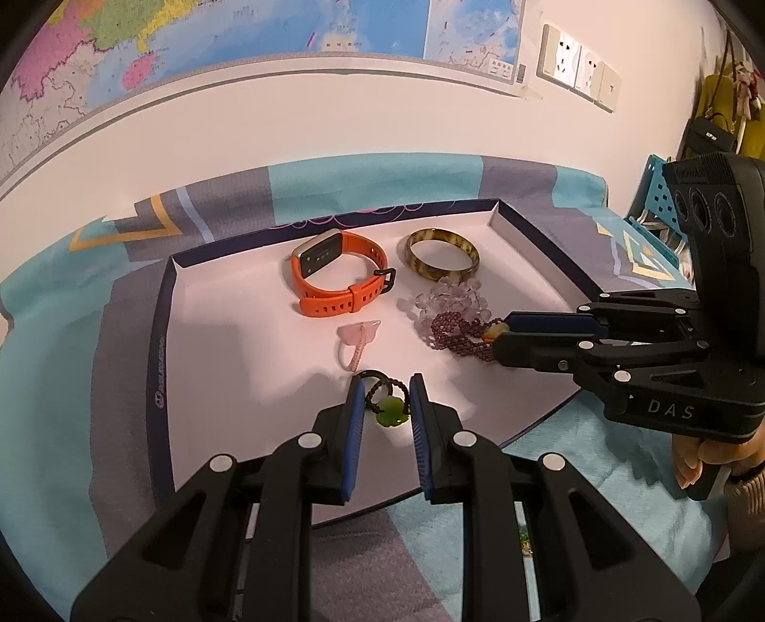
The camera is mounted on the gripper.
(1) If pixel rows were numbered from the bottom of the photo upward, which of the green stone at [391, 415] or the orange watch would sit on a lower-numbered row?
Solution: the green stone
(2) Pulled directly away from the camera, would the orange watch lead the way ahead of the green stone?
Solution: yes
